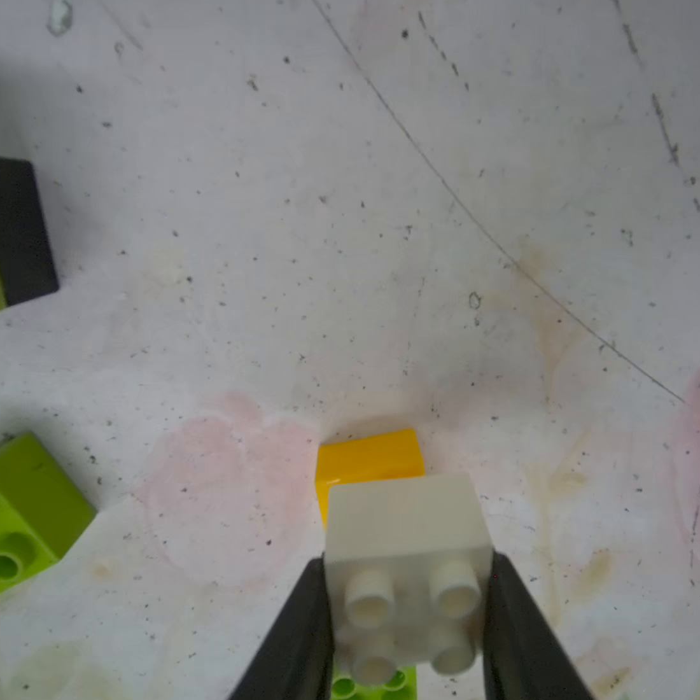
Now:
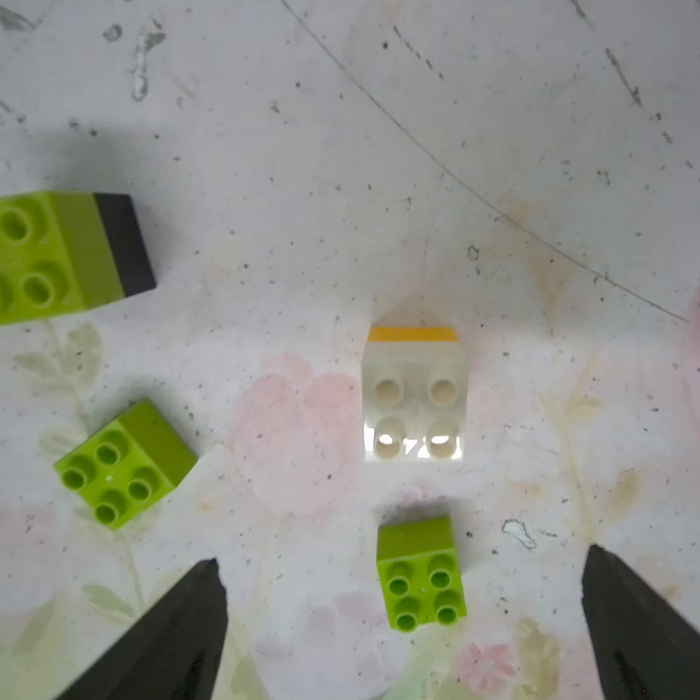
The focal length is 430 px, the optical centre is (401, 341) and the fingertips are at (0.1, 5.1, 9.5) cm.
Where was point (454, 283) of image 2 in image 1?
[448, 333]
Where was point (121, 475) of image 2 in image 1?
out of view
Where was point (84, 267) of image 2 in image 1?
out of view
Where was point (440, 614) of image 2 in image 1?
out of view
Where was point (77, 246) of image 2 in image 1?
out of view
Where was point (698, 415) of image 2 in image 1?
[679, 498]
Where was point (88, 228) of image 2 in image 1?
out of view
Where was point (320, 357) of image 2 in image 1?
[274, 402]
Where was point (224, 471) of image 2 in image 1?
[132, 529]
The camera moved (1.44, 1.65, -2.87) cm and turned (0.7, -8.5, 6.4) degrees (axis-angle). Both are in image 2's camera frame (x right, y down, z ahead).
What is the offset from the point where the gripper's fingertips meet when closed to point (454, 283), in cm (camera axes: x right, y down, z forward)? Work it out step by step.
Match in image 1: (448, 333)
Lens distortion: small
Without the rotation = (448, 333) rotated by (-0.7, 8.5, -6.4) degrees = (513, 329)
Shift in x = 513 − 454 = 59 px
Pixels from centre = 513 − 401 = 112 px
Depth = (focal length × move right − pixels from centre × move ahead) ÷ shift = (430 × 1.44 − 112 × (-2.87)) ÷ 59 = (619.2 − (-321.44)) ÷ 59 = 940.64 ÷ 59 = 15.9 cm
Right of the camera ≈ 1.9 cm
Down from the camera ≈ -2.0 cm
From the fingertips = (right, down, depth) − fingertips = (1.9, -2.0, 15.9) − (0.1, 5.1, 9.5) = (1.8, -7.1, 6.4) cm
If I closed now, would that point be between the fingertips? no
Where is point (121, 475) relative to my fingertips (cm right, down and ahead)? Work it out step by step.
Match in image 1: out of view, so can't triangulate
Depth by eye ≈ 15.6 cm
Right of the camera ≈ -10.2 cm
Down from the camera ≈ 4.6 cm
From the fingertips = (right, down, depth) − fingertips = (-10.2, 4.6, 15.6) − (0.1, 5.1, 9.5) = (-10.3, -0.5, 6.1) cm
If I closed now, would that point be between the fingertips? no
